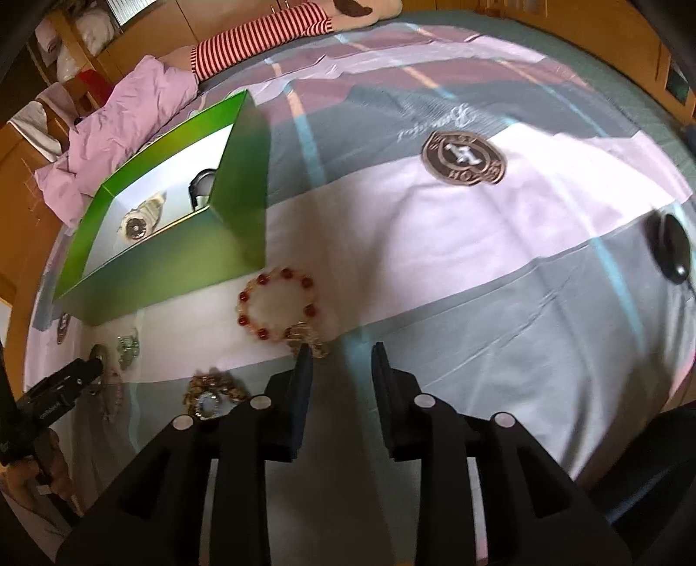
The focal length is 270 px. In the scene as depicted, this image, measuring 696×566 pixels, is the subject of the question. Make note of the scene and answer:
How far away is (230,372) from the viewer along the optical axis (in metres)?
0.165

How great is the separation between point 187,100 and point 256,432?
825 mm

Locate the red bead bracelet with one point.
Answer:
[277,304]

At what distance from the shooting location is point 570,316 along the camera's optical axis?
0.415 feet

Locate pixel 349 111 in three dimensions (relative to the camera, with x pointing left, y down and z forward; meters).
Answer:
(-0.006, -0.208, 0.277)

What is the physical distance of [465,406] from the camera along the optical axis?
12.4 cm

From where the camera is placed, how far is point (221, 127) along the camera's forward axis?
0.860 feet

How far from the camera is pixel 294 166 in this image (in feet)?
0.810

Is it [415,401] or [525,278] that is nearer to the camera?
[415,401]

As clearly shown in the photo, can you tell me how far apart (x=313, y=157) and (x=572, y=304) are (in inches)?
10.17

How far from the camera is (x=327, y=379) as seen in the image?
150mm

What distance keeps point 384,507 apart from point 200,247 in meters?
0.195

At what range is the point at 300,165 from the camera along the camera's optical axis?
245 mm

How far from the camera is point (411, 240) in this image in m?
0.179

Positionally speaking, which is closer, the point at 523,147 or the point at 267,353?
the point at 267,353

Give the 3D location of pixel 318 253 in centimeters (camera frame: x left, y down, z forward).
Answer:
(1.8, -2.1, 19.1)

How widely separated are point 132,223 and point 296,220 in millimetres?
216
